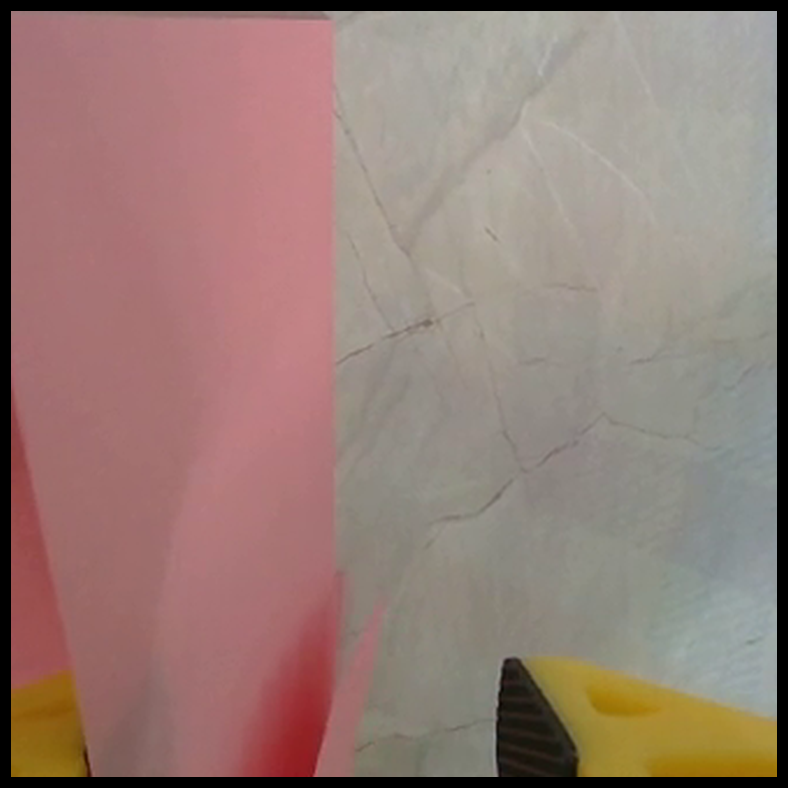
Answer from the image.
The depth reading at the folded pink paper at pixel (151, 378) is 0.13 m.
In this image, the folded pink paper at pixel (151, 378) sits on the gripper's left.
